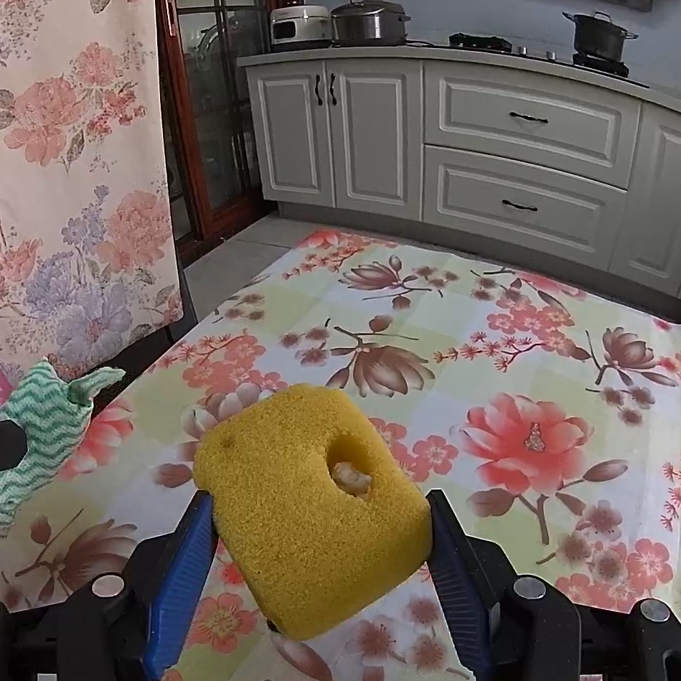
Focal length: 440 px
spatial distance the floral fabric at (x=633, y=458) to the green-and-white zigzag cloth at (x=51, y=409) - 12 inches.
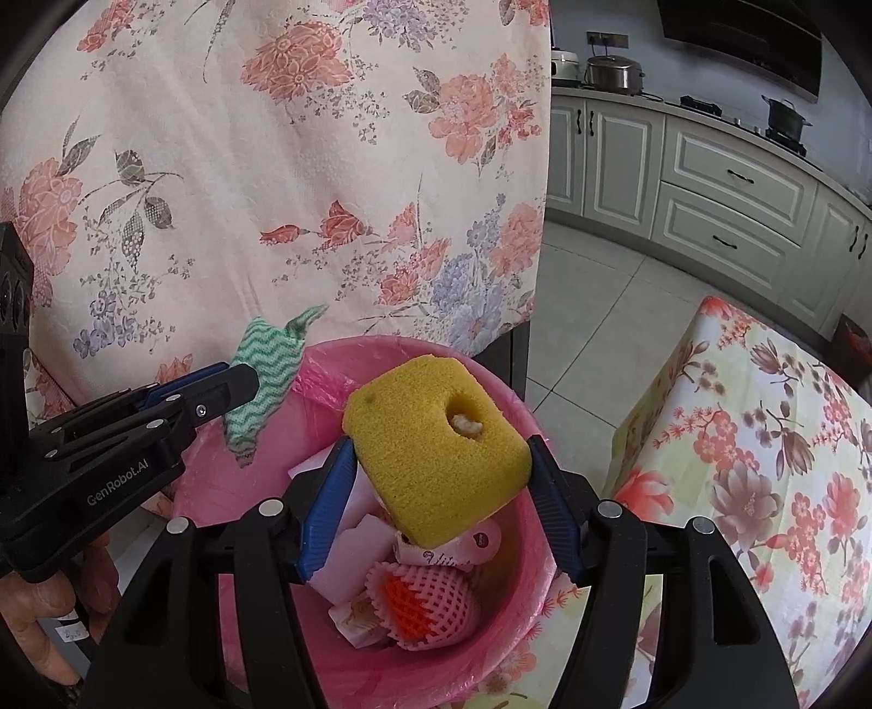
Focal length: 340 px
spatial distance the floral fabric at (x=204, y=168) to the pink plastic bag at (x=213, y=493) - 9 inches.
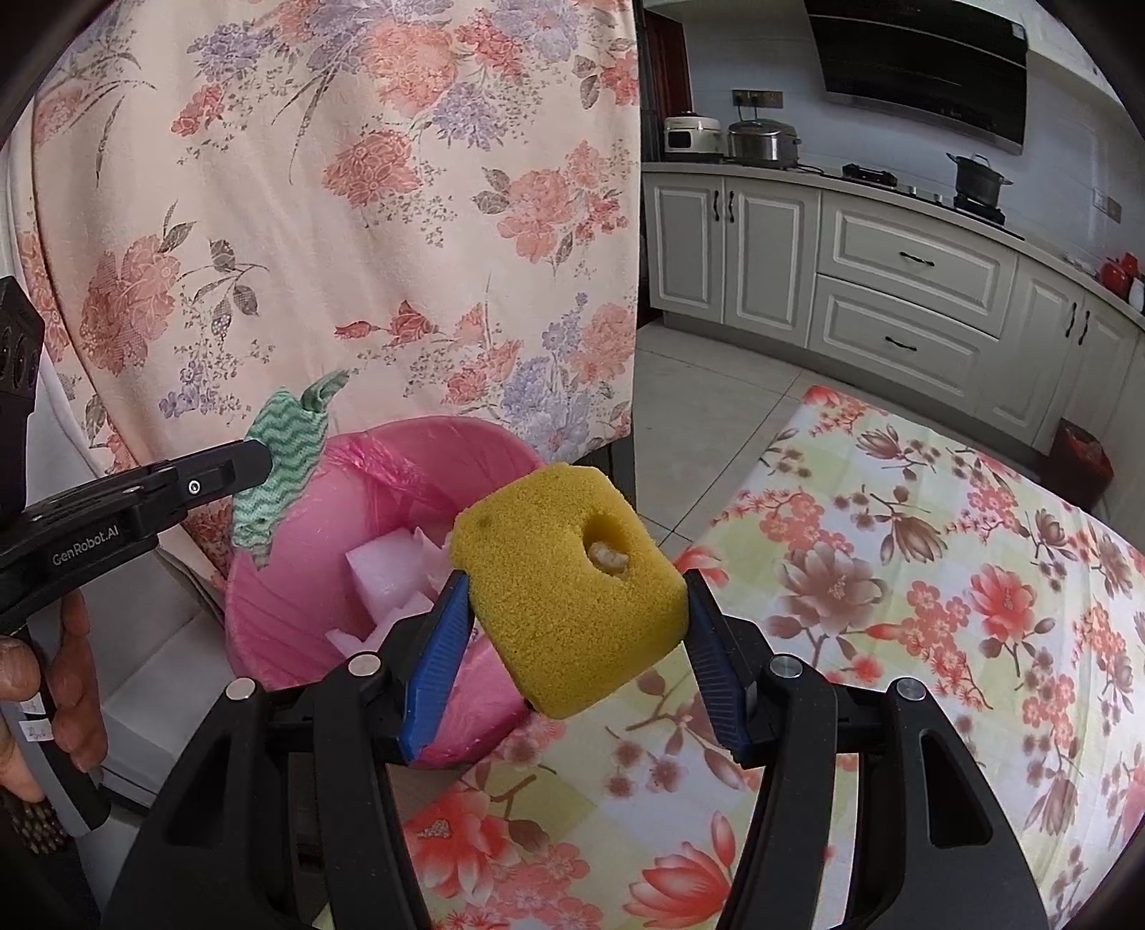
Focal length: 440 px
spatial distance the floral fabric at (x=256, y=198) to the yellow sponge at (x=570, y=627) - 15 inches.
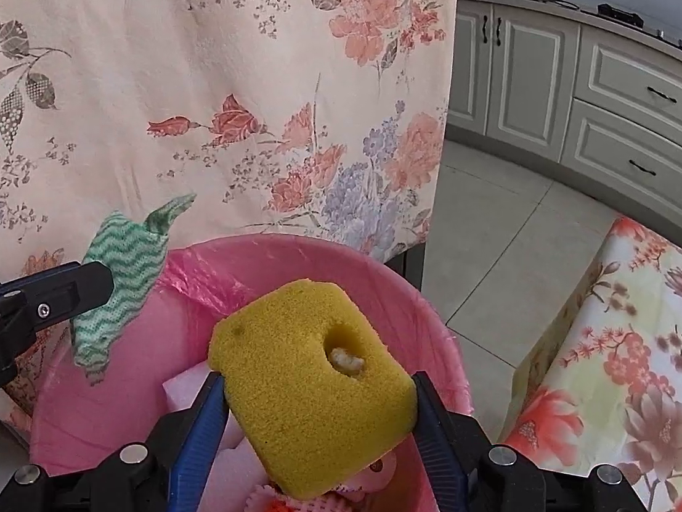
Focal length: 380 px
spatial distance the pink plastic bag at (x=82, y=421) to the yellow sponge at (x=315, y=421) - 7 inches.
